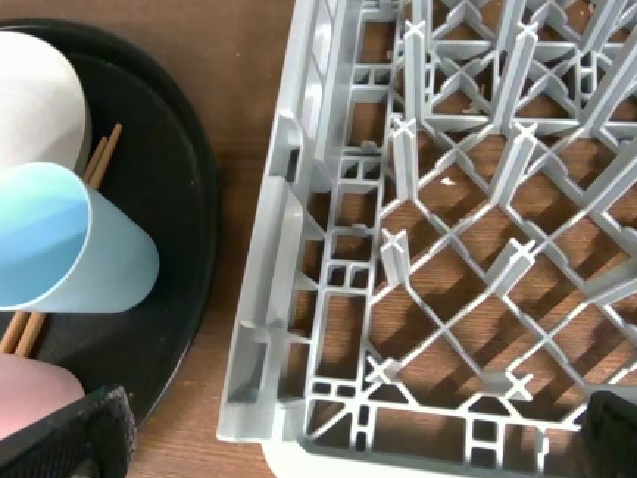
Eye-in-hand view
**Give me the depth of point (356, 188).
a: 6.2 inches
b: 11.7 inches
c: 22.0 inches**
b

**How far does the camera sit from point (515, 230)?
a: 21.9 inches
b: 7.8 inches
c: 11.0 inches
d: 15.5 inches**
c

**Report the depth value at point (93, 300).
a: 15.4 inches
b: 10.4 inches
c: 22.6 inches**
b

